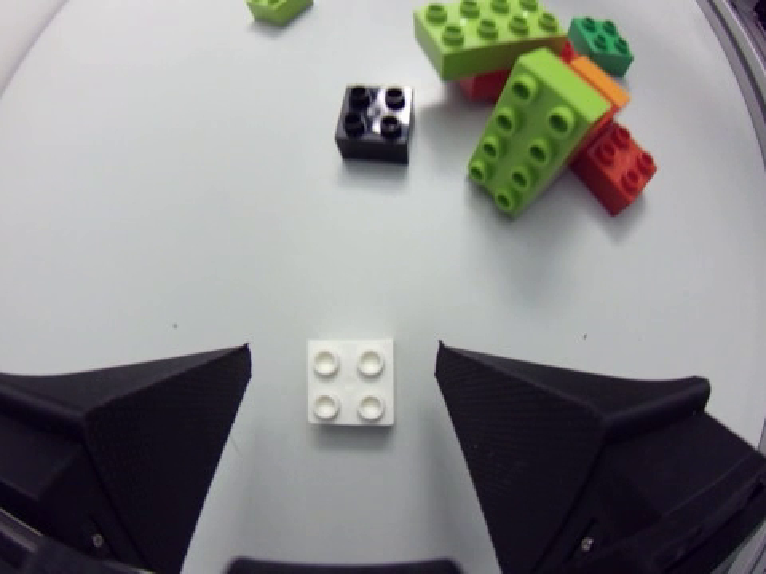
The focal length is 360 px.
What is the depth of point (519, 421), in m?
0.066
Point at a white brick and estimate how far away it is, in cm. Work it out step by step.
Location: (350, 380)
Edges: (308, 382), (394, 382)
Size in the image = 394 − 308 = 86 px
Physical size ≈ 3.1 cm
Distance from the camera = focal length × physical size / size in the image = 360 × 3.1 / 86 = 13.0 cm
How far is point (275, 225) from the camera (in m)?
0.165
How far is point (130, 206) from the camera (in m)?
0.187
